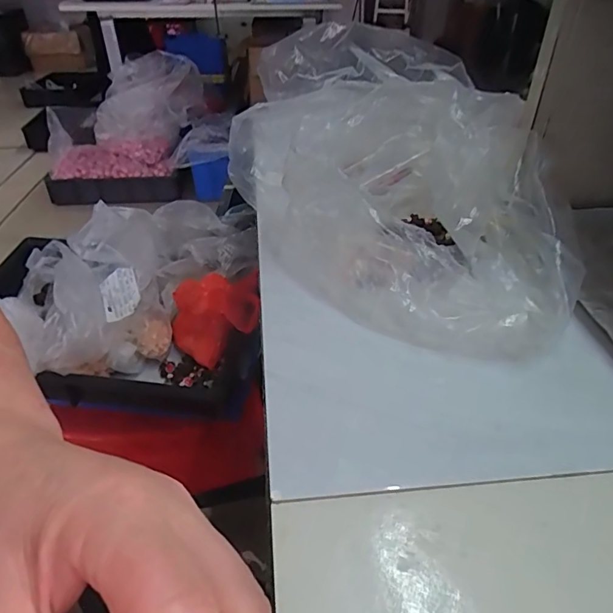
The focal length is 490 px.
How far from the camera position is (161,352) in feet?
2.087

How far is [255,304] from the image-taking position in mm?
607

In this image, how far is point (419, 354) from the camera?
33.4 cm

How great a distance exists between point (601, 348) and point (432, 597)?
207 millimetres

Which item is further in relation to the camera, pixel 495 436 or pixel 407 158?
pixel 407 158

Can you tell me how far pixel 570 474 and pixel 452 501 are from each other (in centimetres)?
6.9

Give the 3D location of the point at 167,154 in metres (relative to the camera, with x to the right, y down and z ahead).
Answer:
(-0.666, -0.730, 2.335)

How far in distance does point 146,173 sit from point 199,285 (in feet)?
6.364

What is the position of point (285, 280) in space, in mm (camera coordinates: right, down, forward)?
(-17, -21, 404)

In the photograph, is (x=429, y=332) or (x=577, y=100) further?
(x=577, y=100)

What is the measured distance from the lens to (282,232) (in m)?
0.446

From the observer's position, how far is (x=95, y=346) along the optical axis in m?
0.540

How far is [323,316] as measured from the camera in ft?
1.200

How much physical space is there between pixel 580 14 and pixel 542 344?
0.761 feet

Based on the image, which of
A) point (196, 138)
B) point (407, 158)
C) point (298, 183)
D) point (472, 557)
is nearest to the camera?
point (472, 557)

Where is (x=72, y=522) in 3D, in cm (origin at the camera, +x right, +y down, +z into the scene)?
(-6.3, 5.8, 13.1)

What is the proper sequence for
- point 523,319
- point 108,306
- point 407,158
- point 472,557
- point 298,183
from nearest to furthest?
point 472,557, point 523,319, point 298,183, point 407,158, point 108,306

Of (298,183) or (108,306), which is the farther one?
(108,306)

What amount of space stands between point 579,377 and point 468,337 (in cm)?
7.1

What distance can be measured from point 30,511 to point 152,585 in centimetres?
4.8

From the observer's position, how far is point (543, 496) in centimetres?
25.1

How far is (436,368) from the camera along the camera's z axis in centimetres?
32.5

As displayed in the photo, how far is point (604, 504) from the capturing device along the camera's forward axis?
248 mm
